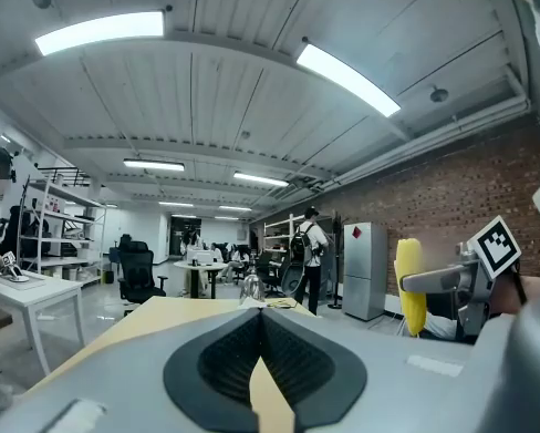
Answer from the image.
<question>Work out how far the point at (166,173) is from the point at (225,239). Report lengths in feet. Number only.</question>
<answer>8.9</answer>
<question>What distance separates the point at (225,239) from the camera? Report lengths in feet. Number only.</question>
<answer>17.2</answer>
<question>Could you figure out which of the point at (277,281) and the point at (196,102) is farther away?</question>
<answer>point at (277,281)</answer>
<question>How far is the point at (166,173) from where the picture was taken? Report lengths in feet. Number only.</question>
<answer>11.8</answer>
